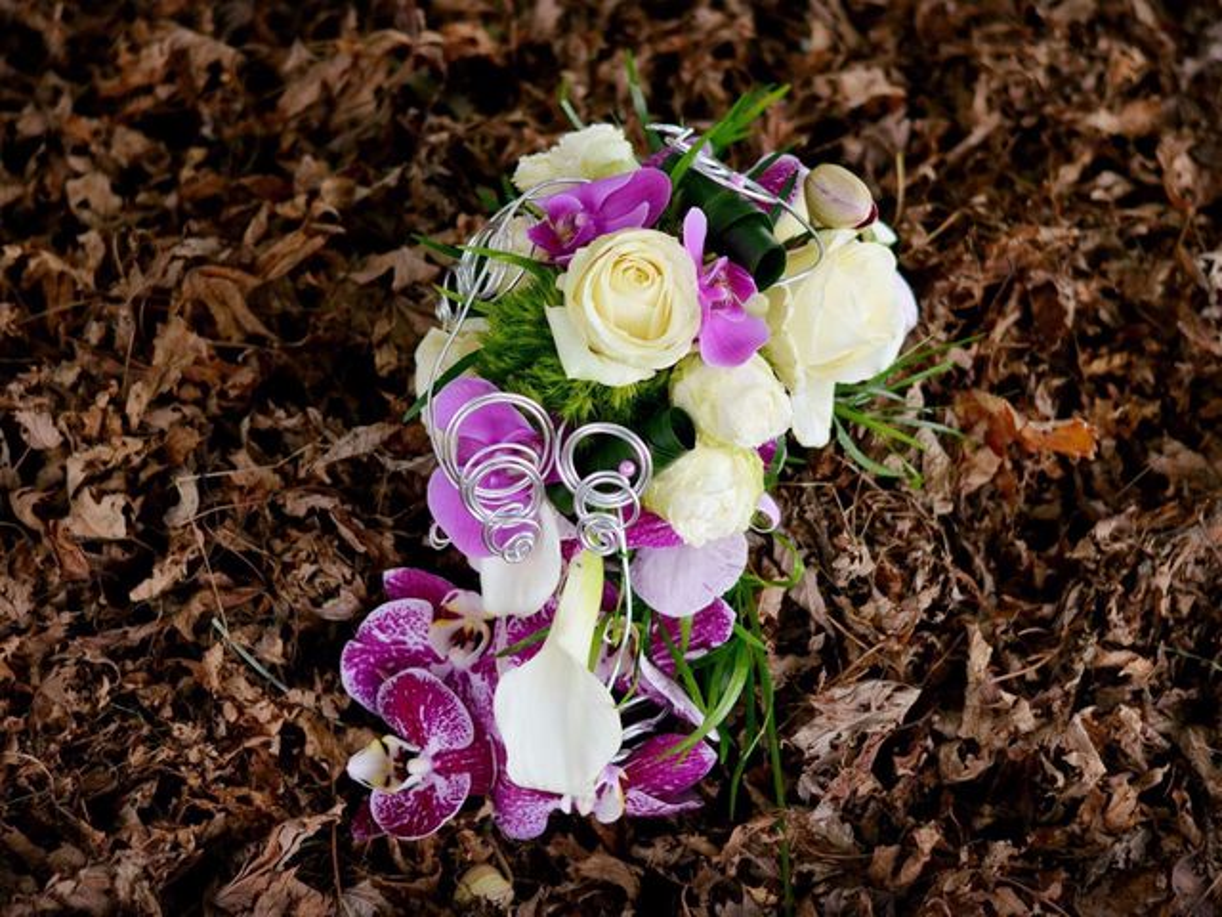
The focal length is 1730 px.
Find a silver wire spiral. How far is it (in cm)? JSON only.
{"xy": [503, 476], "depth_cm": 78.0}
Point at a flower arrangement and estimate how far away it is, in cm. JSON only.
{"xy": [617, 474], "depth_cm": 76.8}
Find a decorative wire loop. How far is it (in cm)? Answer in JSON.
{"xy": [737, 186], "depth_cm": 79.7}
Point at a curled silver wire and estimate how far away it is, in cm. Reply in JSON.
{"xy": [608, 512], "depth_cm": 77.7}
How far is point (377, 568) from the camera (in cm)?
94.4
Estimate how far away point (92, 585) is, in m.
0.929
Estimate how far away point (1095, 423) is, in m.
1.035
